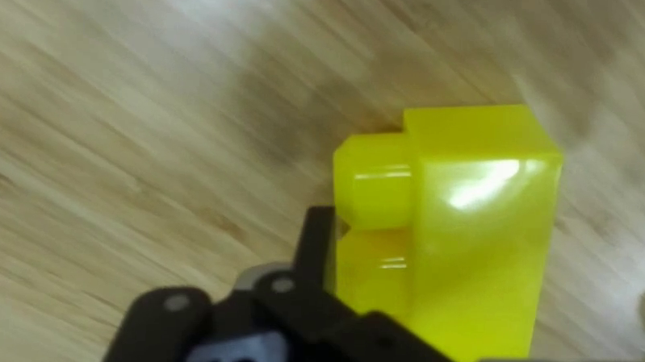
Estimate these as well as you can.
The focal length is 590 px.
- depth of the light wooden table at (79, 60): 16.4 cm
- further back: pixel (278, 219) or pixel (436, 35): pixel (278, 219)
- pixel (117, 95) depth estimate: 16.9 cm
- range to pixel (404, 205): 14.9 cm
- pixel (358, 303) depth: 16.3 cm
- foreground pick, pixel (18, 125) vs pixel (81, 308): pixel (18, 125)
